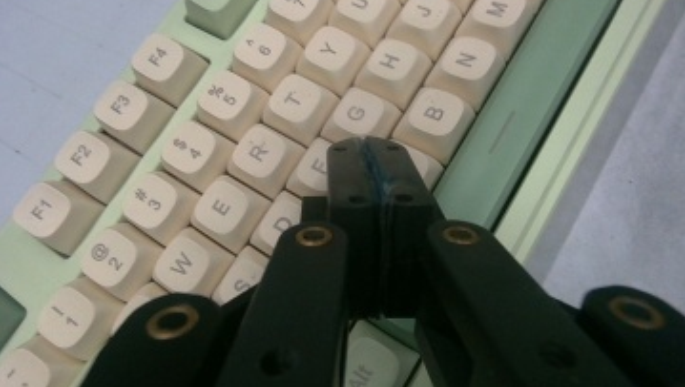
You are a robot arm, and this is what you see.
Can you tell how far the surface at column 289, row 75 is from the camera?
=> 12.9 centimetres.
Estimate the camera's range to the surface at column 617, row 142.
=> 13.0 centimetres.
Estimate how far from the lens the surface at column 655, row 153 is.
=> 12.6 centimetres.
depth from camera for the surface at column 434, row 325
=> 8.0 centimetres.
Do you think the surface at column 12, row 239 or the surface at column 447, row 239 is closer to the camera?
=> The surface at column 447, row 239.
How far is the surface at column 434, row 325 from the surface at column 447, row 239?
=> 1.8 centimetres.
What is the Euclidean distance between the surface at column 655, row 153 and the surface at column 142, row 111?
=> 15.9 centimetres.
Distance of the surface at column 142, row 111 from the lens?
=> 12.7 centimetres.
